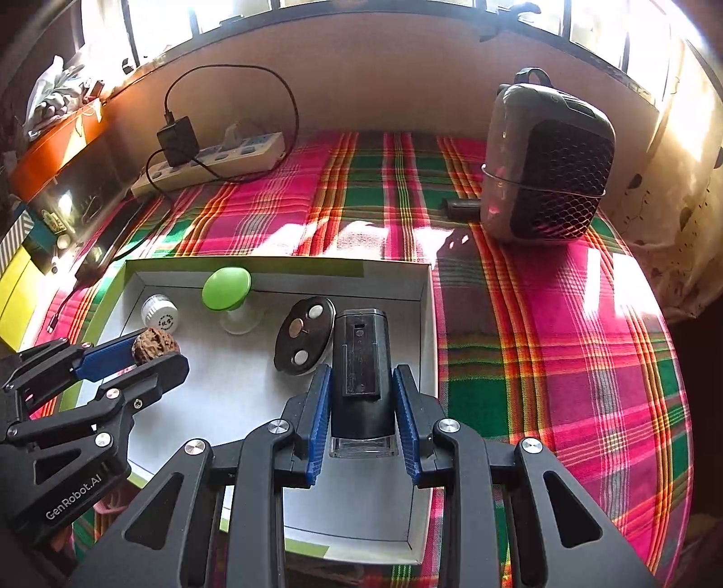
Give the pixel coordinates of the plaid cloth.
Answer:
(565, 361)

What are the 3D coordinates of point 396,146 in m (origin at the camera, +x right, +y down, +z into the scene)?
(0.048, -0.206, 0.321)

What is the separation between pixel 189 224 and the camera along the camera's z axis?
24.2 cm

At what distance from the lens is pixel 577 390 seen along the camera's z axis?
0.132 metres

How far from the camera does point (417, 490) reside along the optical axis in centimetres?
10.5

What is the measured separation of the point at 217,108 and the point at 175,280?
0.329 metres

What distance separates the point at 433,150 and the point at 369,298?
0.832ft

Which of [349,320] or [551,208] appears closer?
[349,320]

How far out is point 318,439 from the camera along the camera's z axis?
7.8 centimetres

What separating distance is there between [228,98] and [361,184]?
28.5 cm

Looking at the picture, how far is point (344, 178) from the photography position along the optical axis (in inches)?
10.75

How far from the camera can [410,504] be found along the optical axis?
108 millimetres

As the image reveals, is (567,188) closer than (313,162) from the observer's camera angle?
Yes

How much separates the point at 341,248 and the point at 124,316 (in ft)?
0.638

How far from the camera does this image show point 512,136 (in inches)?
5.28

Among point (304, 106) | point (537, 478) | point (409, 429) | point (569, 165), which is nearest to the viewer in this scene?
point (537, 478)

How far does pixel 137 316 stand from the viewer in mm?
179

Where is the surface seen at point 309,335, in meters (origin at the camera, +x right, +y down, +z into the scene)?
(-0.025, 0.016, 0.140)
